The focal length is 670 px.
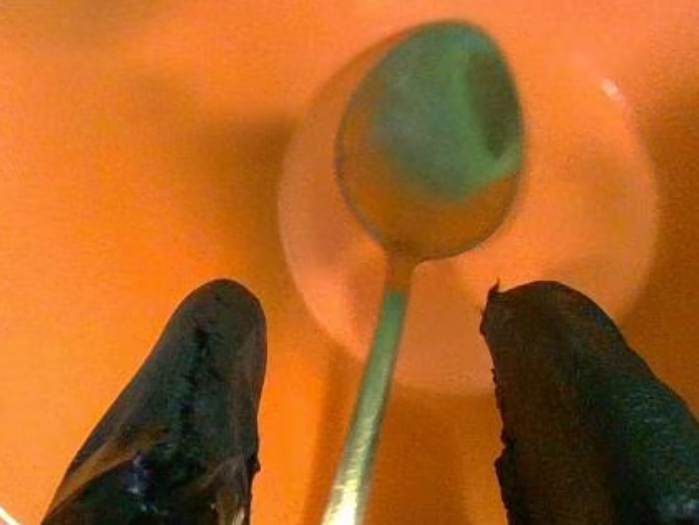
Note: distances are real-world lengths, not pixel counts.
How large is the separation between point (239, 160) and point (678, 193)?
114mm

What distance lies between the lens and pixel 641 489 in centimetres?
6.1

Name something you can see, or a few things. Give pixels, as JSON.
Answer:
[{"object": "gold spoon", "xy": [430, 140]}]

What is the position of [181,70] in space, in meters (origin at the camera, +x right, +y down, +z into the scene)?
(-0.035, -0.040, 0.137)

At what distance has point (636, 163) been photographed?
0.179 m

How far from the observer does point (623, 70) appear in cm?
17.8

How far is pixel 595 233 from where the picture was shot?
0.172 metres

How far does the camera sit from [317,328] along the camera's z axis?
0.145m

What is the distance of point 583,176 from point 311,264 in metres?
0.077

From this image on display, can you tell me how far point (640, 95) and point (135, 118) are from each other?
0.130 m

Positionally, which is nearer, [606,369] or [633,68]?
[606,369]

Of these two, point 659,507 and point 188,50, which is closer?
point 659,507

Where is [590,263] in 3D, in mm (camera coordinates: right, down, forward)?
(60, 0, 170)

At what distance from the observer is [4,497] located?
9.1cm

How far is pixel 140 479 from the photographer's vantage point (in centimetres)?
6.1

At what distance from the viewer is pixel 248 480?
0.076 metres

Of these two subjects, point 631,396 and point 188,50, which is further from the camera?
point 188,50
